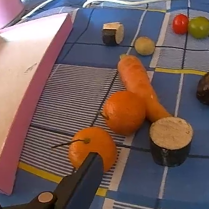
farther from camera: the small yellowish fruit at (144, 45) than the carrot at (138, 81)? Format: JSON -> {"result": true}
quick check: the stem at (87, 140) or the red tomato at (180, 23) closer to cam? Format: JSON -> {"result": "stem"}
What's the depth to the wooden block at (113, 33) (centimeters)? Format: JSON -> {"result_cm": 28.2}
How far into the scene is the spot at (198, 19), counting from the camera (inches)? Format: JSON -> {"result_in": 10.0}
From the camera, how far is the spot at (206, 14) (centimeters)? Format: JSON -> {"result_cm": 30.1}
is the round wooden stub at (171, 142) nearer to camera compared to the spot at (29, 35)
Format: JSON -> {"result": true}
